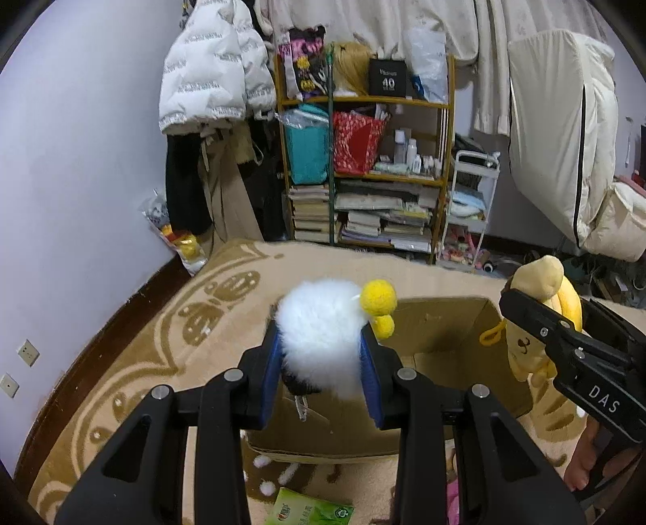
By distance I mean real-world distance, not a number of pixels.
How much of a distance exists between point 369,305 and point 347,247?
3.619ft

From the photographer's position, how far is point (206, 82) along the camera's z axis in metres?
0.563

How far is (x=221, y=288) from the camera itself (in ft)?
1.499

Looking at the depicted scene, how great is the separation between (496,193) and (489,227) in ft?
0.713

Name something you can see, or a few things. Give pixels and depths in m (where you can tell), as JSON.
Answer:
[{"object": "yellow plush", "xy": [541, 283]}, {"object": "white fluffy toy", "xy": [319, 343], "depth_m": 0.098}, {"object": "cardboard box", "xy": [440, 335], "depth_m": 0.275}, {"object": "patterned blanket", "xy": [170, 343], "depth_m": 0.347}]

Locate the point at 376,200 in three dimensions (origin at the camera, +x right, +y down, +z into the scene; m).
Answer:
(0.250, -0.278, 1.056)

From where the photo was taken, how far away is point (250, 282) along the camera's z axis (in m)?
0.464

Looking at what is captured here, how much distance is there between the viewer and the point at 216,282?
1.558 feet

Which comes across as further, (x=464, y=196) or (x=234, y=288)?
(x=464, y=196)

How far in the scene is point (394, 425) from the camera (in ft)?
0.208

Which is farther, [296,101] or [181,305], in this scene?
[296,101]

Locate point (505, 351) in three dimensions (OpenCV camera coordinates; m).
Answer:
(0.192, 0.091, 0.191)

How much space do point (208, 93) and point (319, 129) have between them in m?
0.429

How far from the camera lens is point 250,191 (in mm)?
1082

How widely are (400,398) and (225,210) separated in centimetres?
112.0

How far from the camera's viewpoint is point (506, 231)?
1.142 meters

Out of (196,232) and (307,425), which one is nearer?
(307,425)

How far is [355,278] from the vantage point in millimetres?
458
